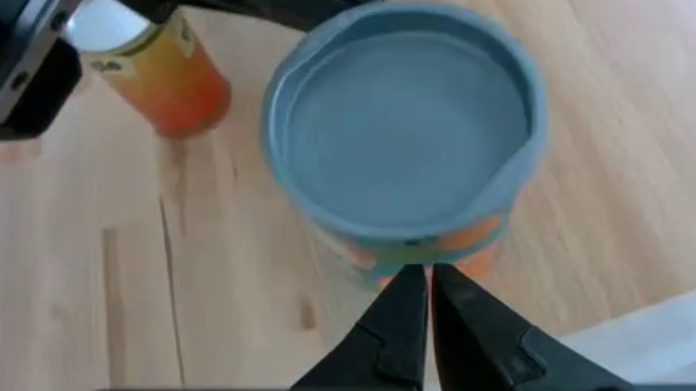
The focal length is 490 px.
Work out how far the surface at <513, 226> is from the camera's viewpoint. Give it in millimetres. The estimated depth of the surface at <513, 226> from the camera is 304 millimetres.
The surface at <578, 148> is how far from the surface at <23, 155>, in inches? The distance separating the surface at <23, 155> and the surface at <578, 148> is roughly 16.3 inches.
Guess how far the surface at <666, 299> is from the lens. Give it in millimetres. The range from the camera to the surface at <666, 299> is 268 millimetres.
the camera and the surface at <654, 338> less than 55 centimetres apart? Yes.
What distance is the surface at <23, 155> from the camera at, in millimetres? The depth of the surface at <23, 155> is 398 millimetres.
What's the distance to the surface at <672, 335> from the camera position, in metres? The estimated depth of the surface at <672, 335> from the camera is 0.260 metres.
